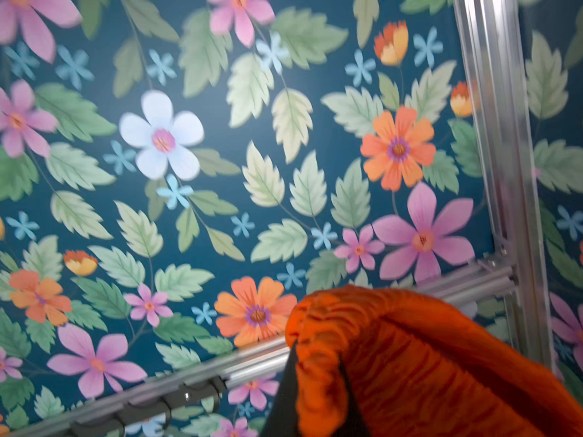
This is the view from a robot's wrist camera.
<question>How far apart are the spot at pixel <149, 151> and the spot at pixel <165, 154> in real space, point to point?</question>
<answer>About 1.8 cm, straight-line.</answer>
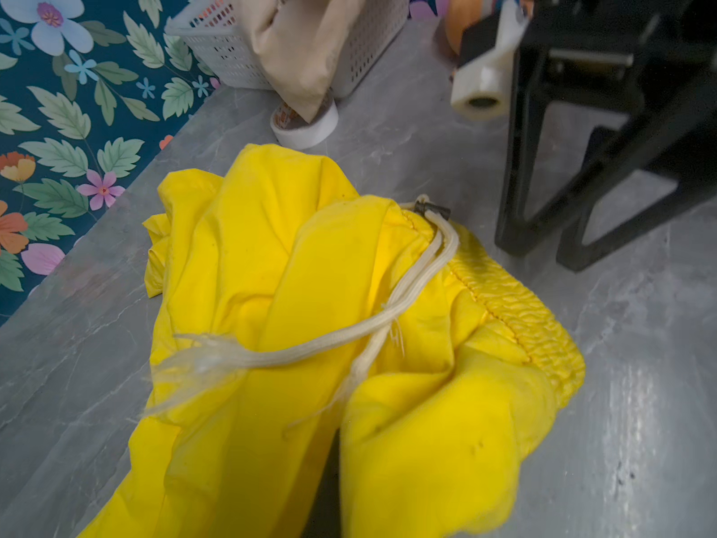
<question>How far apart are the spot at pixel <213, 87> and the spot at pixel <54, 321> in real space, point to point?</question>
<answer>About 47.1 cm, straight-line.</answer>
